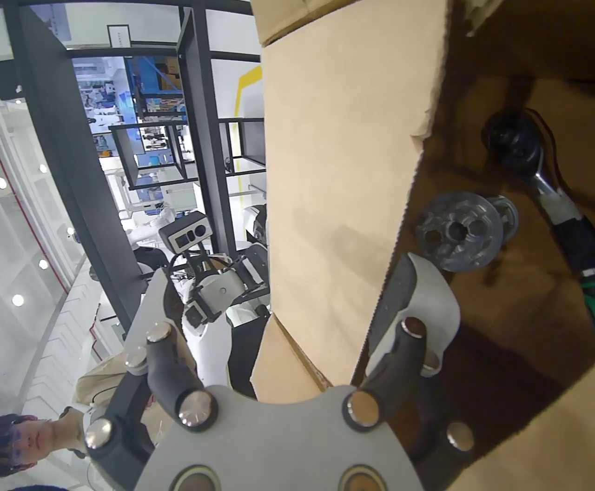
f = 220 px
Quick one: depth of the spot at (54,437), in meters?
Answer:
approx. 0.637 meters
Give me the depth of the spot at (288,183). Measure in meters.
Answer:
approx. 0.151 meters
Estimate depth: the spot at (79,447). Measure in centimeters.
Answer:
approx. 66.3 centimeters
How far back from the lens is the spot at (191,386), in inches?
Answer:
approx. 2.5 inches
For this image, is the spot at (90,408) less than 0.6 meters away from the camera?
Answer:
no
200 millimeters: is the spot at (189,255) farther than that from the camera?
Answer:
yes
